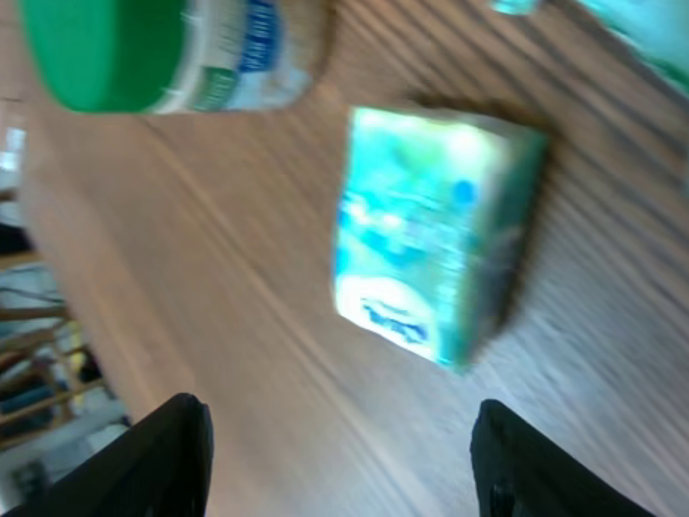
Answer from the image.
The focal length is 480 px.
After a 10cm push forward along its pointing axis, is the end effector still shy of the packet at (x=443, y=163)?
no
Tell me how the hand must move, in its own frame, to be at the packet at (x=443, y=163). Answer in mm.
right by 29mm, up by 36mm and forward by 57mm
